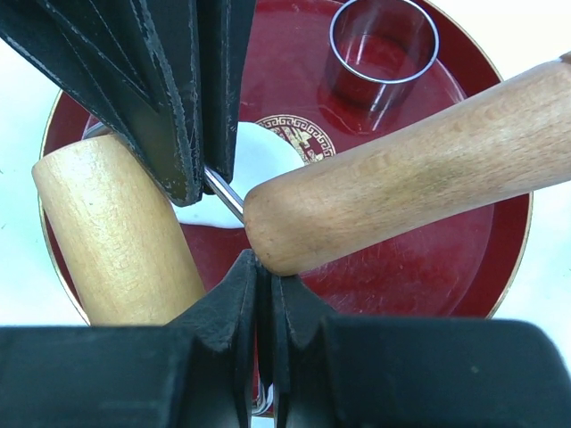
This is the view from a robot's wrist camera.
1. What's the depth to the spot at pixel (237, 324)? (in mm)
80mm
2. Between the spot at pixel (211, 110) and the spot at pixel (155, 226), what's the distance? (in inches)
1.7in
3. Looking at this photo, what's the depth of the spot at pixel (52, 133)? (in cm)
23.7cm
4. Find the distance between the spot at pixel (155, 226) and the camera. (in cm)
12.8cm
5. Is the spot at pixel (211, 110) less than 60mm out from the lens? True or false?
false
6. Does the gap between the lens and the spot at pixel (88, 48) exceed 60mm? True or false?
true
